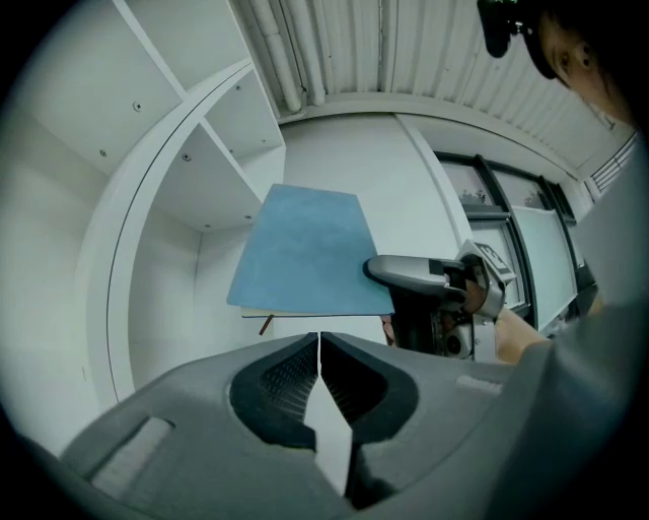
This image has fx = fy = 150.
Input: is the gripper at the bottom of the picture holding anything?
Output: no, there's nothing between its jaws.
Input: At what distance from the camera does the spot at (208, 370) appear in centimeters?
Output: 5.0
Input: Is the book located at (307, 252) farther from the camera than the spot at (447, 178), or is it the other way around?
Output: spot at (447, 178)
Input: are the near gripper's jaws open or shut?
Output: closed, or very nearly
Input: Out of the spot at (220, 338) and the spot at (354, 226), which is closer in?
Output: spot at (354, 226)
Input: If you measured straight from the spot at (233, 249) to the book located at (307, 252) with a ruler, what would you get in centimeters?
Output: 28.3
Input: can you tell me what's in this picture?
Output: a fisheye view of white shelves with a flat blue book-like item by a second gripper, a person's face at the top right, and dark-framed windows on the right.
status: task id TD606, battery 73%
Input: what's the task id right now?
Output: the task id is TD606.
